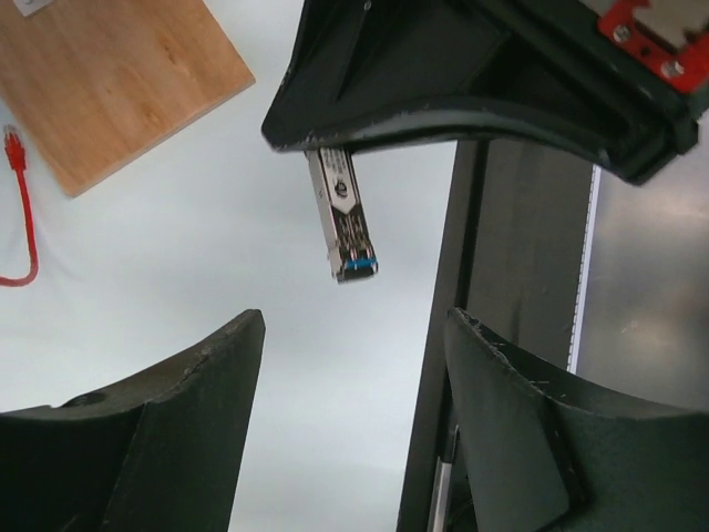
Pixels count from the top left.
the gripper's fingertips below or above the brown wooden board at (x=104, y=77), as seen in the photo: below
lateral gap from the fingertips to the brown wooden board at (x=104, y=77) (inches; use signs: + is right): -9.8
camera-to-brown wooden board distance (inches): 16.7
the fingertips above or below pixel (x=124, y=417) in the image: above
